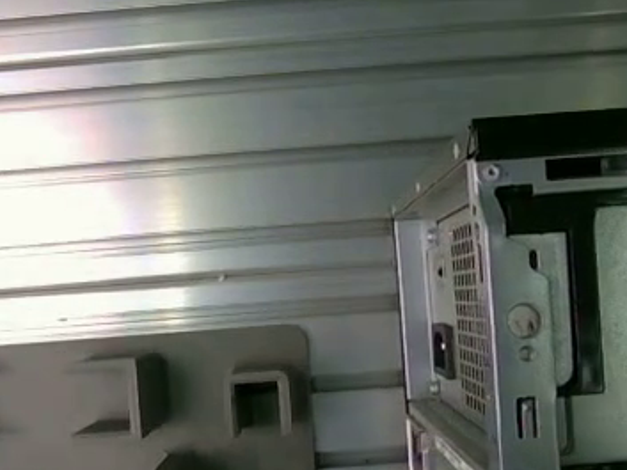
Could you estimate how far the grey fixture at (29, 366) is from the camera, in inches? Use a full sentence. The z-distance from the camera to the grey fixture at (29, 366) is 13.9 in.
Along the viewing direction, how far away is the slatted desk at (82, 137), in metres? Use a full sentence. The slatted desk at (82, 137) has a depth from the camera of 0.370 m.
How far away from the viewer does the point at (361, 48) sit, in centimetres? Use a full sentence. The range from the camera to the point at (361, 48) is 37.6 cm.
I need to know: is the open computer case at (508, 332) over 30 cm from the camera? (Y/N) N
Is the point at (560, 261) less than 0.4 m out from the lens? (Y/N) Y
